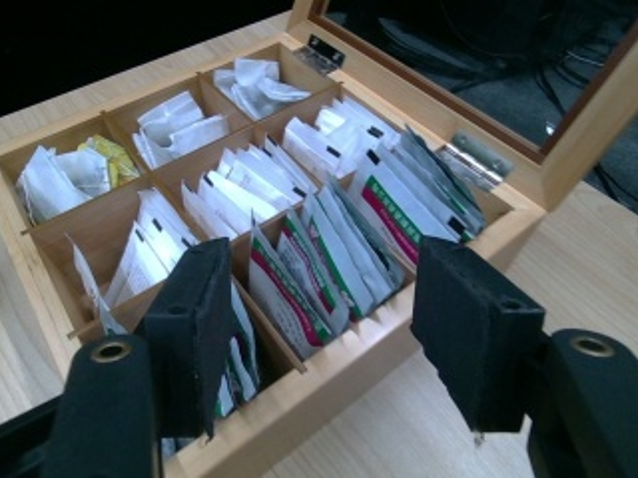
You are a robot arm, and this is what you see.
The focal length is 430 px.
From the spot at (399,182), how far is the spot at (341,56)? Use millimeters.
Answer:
129 millimeters.
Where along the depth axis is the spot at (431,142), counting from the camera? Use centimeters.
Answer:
26 centimeters.
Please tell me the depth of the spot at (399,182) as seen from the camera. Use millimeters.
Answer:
215 millimeters.
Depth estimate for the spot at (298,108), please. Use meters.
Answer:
0.28 meters.
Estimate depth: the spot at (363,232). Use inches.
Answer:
8 inches.
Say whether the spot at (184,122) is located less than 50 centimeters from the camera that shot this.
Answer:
Yes.
